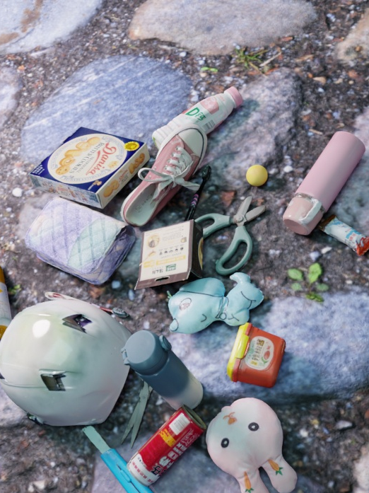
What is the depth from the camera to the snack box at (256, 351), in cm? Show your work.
Edges: (250, 323), (233, 381)
True span parallel to the image plane ≈ 9.9 cm
Span in the image = √((250 − 233)² + (381 − 323)²) = 60 px
Focal length ≈ 650 px
Depth = focal length × true span ÷ span in the image = 650 × 9.9 ÷ 60 = 107.2 cm
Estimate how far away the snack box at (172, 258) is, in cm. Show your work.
Edges: (193, 219), (135, 289)
True span parallel to the image plane ≈ 16.5 cm
Span in the image = √((193 − 135)² + (289 − 219)²) = 91 px
Depth = focal length × true span ÷ span in the image = 650 × 16.5 ÷ 91 = 117.9 cm
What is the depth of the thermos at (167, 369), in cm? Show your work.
Edges: (129, 337), (200, 403)
True span parallel to the image plane ≈ 15.1 cm
Span in the image = √((200 − 129)² + (403 − 337)²) = 97 px
Depth = focal length × true span ÷ span in the image = 650 × 15.1 ÷ 97 = 101.2 cm
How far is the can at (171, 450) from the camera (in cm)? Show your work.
Edges: (196, 414), (134, 477)
True span parallel to the image plane ≈ 14.1 cm
Span in the image = √((196 − 134)² + (477 − 414)²) = 88 px
Depth = focal length × true span ÷ span in the image = 650 × 14.1 ÷ 88 = 104.1 cm
